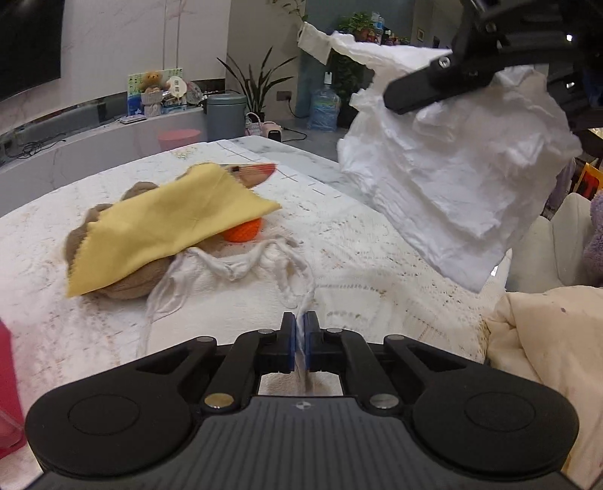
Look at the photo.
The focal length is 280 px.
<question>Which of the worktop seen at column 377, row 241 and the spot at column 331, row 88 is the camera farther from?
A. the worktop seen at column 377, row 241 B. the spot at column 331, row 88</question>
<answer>B. the spot at column 331, row 88</answer>
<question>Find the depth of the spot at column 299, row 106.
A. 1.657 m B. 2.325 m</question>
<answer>B. 2.325 m</answer>
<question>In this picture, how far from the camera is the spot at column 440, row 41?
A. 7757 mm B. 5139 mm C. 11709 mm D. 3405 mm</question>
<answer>D. 3405 mm</answer>
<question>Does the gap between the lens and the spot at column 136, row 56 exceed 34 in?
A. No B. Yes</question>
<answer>B. Yes</answer>
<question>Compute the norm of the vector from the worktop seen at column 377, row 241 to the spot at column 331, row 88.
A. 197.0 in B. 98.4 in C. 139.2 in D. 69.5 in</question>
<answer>B. 98.4 in</answer>
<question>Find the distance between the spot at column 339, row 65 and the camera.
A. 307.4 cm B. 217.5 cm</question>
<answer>B. 217.5 cm</answer>
